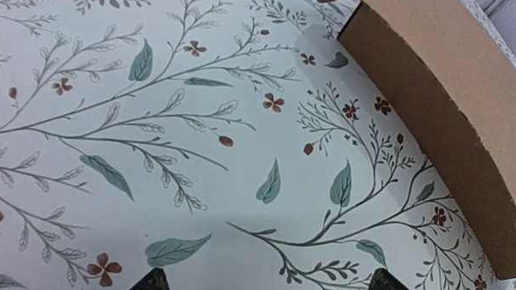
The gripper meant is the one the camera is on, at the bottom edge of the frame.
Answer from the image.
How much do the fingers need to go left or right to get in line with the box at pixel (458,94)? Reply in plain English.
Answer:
The side offset from the fingertips to the box at pixel (458,94) works out to 0.122 metres right.
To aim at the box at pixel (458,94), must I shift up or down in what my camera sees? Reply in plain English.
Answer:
Aiming the end effector at the box at pixel (458,94) requires, in the camera image, a move up.
